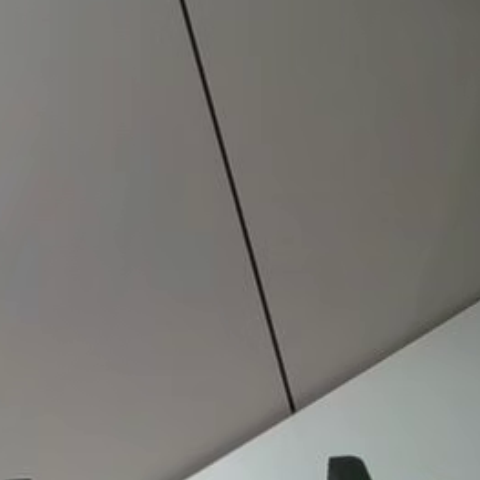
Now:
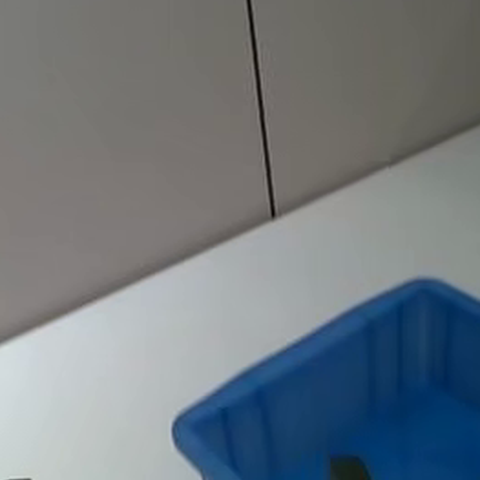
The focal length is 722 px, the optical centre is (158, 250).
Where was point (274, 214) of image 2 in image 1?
[293, 408]
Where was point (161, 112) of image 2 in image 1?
[161, 321]
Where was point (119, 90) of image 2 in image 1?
[116, 305]
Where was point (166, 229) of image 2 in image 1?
[180, 437]
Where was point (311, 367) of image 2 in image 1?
out of view
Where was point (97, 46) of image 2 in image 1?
[90, 266]
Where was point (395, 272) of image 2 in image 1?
[424, 468]
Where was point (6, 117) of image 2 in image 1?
[4, 346]
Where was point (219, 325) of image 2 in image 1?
out of view
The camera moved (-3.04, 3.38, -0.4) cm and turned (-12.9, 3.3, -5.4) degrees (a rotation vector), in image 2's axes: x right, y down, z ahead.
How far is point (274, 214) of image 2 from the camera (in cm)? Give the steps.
Match in image 1: (293, 408)
Lens distortion: small
With the camera's turn undone = (293, 408) rotated by (12.9, -3.3, 5.4) degrees = (240, 252)
Parallax in y = 252 - 214 = 38 px
Pixels from centre = 252 - 250 = 2 px
Depth = (focal length · move down - pixels from centre · move ahead) / parallax = (722 · 3.38 - 2 · (-0.4)) / 38 = (2440.36 - (-0.8)) / 38 = 2441.16 / 38 = 64.2 cm
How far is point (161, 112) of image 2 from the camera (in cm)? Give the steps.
Match in image 1: (161, 321)
Lens distortion: small
With the camera's turn undone = (161, 321) rotated by (12.9, -3.3, 5.4) degrees = (120, 156)
Parallax in y = 156 - 112 = 44 px
Pixels from centre = 156 - 250 = -94 px
Depth = (focal length · move down - pixels from centre · move ahead) / parallax = (722 · 3.38 - (-94) · (-0.4)) / 44 = (2440.36 - 37.6) / 44 = 2402.76 / 44 = 54.6 cm
